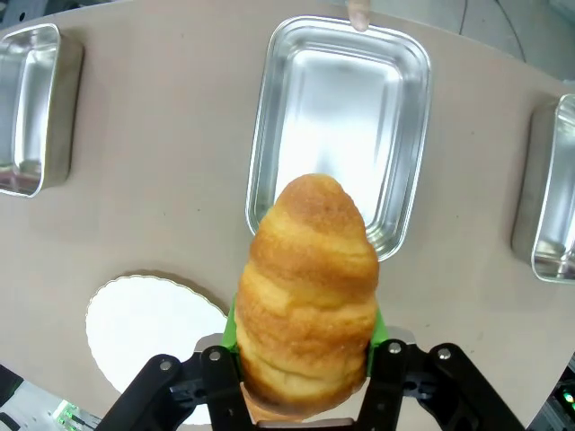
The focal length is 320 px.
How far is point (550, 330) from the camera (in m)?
0.316
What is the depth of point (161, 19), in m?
0.265
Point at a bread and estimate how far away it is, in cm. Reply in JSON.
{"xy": [308, 296], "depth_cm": 9.9}
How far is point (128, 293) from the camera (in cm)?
32.2
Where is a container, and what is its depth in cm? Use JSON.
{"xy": [337, 135], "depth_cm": 28.2}
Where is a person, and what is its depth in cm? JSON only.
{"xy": [358, 13], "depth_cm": 19.7}
